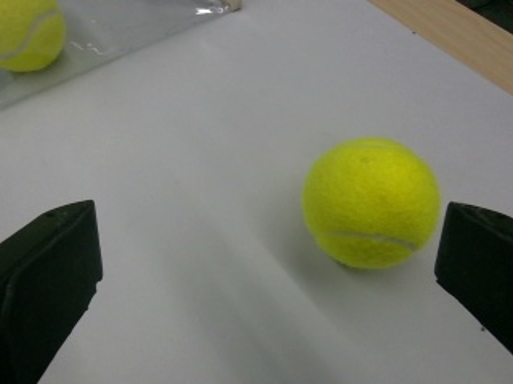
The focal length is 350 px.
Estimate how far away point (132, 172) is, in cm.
22.5
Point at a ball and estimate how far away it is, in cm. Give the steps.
Position in the image: (371, 202)
Endpoints: (322, 154), (417, 249)
Apparent size = √((417 − 322)² + (249 − 154)²) = 134 px
Actual size ≈ 6.1 cm
Depth = focal length × actual size ÷ apparent size = 350 × 6.1 ÷ 134 = 15.9 cm
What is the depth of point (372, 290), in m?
0.190
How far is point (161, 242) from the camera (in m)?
0.203
